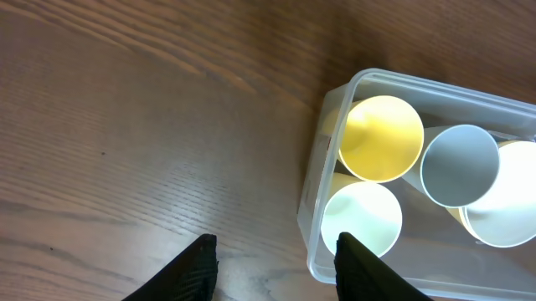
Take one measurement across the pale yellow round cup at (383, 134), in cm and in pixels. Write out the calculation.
Physical size ≈ 7.4 cm
Edges: (372, 180), (393, 97)
Size in the image = sqrt((393 - 372)^2 + (180 - 97)^2) = 86 px
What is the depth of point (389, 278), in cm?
6.2
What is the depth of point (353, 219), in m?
0.249
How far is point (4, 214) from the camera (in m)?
0.287
